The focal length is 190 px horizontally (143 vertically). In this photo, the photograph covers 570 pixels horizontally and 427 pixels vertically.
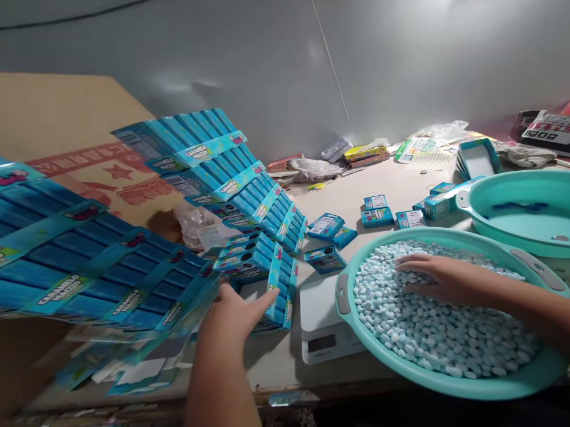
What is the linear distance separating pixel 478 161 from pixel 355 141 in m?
0.64

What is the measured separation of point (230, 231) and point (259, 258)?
31.8 centimetres

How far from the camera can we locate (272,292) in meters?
0.37

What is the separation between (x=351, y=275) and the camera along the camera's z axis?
33.9 centimetres

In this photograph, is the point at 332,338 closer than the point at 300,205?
Yes

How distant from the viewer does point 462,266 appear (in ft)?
0.64

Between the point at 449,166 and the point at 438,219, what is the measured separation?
0.41 meters

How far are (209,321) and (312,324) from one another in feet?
0.58

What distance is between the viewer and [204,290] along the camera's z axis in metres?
0.59

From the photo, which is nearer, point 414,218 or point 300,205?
point 414,218

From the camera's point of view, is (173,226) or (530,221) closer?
(530,221)

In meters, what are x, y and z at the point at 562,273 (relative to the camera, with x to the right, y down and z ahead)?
(0.505, 0.153, 0.205)

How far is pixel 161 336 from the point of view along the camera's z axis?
0.52m

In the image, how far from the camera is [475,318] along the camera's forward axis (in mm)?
182

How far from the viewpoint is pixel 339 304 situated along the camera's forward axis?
0.991 feet

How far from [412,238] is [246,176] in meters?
0.45

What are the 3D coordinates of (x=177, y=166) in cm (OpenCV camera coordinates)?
(-18.2, -11.3, 42.2)

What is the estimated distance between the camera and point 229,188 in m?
0.47

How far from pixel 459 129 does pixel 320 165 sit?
0.73 metres

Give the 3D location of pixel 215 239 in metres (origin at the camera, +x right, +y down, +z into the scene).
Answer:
(-0.223, 0.123, 0.769)

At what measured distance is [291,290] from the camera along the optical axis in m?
0.48
